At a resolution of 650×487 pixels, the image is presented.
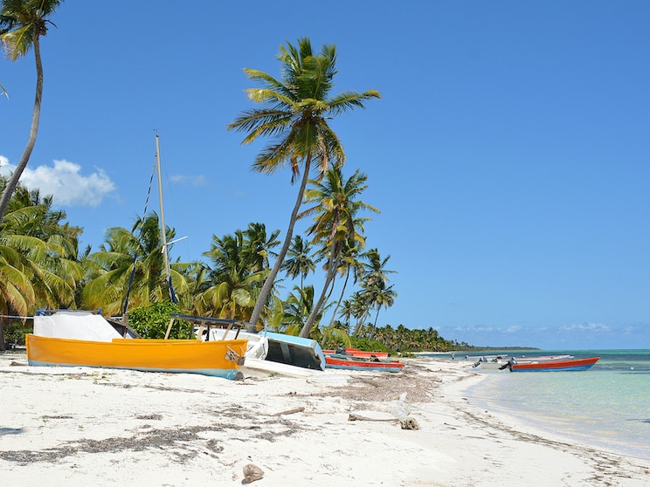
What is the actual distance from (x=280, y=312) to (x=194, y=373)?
20.1 meters

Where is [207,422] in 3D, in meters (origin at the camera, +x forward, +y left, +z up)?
(7.85, 1.58, -2.40)

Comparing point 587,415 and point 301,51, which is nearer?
point 587,415

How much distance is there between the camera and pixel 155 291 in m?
29.5

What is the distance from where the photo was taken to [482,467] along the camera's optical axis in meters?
7.42

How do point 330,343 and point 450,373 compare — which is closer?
point 450,373

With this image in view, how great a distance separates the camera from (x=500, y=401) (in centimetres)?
1994

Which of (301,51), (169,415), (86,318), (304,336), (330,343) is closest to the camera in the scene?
(169,415)

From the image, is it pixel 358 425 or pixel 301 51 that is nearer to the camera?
pixel 358 425

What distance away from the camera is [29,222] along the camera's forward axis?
2552 centimetres

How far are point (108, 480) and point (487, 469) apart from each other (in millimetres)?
4660

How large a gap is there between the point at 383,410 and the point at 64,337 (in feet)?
30.4

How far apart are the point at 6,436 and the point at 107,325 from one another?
11456mm

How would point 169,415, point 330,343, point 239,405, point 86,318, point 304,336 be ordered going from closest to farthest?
point 169,415, point 239,405, point 86,318, point 304,336, point 330,343

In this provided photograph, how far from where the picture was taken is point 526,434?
11.4 metres

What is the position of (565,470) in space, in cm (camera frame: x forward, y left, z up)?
(778, -309, -293)

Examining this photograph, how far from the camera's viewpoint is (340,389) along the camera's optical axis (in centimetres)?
1598

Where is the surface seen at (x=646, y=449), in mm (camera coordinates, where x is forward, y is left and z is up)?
(10796, -5681, -3665)

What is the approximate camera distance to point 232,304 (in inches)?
1305

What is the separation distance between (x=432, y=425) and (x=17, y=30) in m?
14.3

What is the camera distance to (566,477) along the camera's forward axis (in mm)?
7331

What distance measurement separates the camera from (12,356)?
21.4 meters

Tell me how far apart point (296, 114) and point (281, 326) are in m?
16.8
